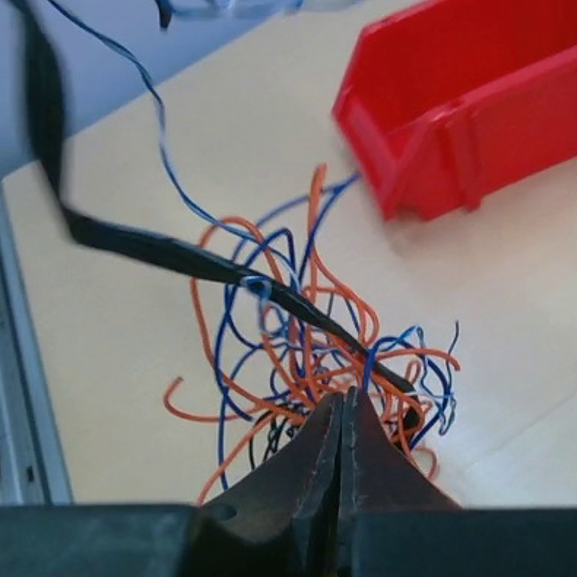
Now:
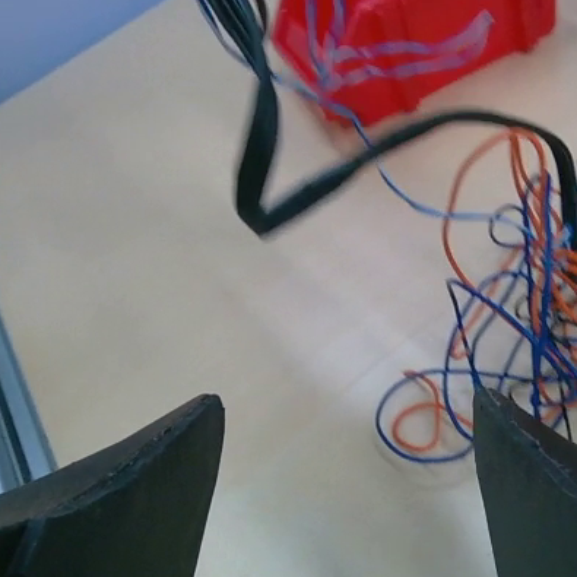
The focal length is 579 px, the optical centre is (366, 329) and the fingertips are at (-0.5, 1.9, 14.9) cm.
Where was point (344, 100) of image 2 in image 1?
[403, 198]
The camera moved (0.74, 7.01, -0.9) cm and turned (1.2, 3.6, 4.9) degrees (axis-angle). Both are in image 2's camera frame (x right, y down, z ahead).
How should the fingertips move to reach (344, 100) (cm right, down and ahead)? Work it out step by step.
In image 1: (403, 198)
Lens distortion: small
With the camera's turn undone = (403, 198) rotated by (-1.2, -3.6, -4.9) degrees = (356, 210)
Parallax in y = 210 - 100 = 110 px
Pixels from centre = 210 - 329 = -119 px
Depth = (focal length · move down - pixels from centre · move ahead) / parallax = (579 · 7.01 - (-119) · (-0.9)) / 110 = (4058.79 - 107.1) / 110 = 3951.69 / 110 = 35.9 cm
Right of the camera = (x - centre x) · depth / focal length = (344 - 366) · 35.9 / 579 = -1.4 cm
Down from the camera = (y - centre y) · depth / focal length = (100 - 329) · 35.9 / 579 = -14.2 cm
From the fingertips = (right, down, depth) - fingertips = (-1.4, -14.2, 35.9) - (-0.5, 1.9, 14.9) = (-0.9, -16.1, 21.0) cm
Is that point where the fingertips would close? no
